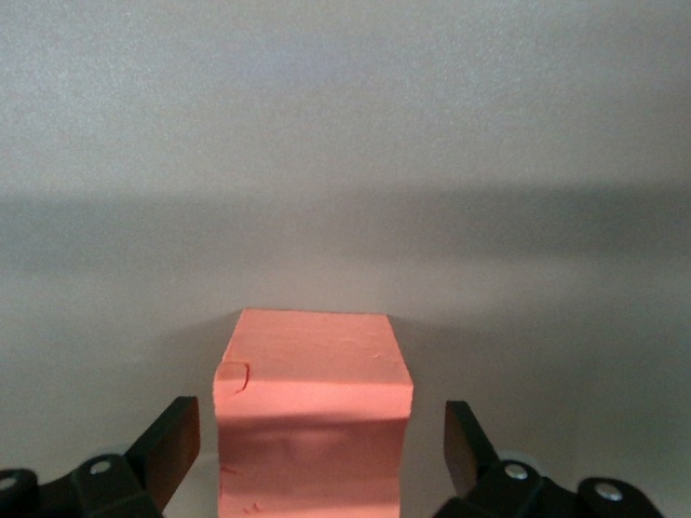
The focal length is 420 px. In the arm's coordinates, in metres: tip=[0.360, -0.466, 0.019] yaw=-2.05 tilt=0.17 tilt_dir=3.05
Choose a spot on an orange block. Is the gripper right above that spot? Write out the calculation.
Orange block: at (313, 405)
Spot straight below the gripper: (322, 421)
Gap right in the picture ≈ -0.002 m
Gap up in the picture ≈ 0.028 m
Picture right, in the arm's axes = (cos(yaw), sin(yaw)) = (cos(-2.05), sin(-2.05)) = (-0.461, -0.887)
Picture up, in the arm's axes = (-sin(yaw), cos(yaw)) = (0.887, -0.461)
Move = gap right × picture right + gap up × picture up = -0.002 × (-0.461, -0.887) + 0.028 × (0.887, -0.461) = (0.026, -0.011) m
Goal = tip + move = (0.360, -0.466) + (0.026, -0.011) = (0.386, -0.477) m
Length of the move = √(0.026² + (-0.011)²) = 0.028 m
Lined up (within 0.02 m)? 0.028 ≥ 0.02, so no
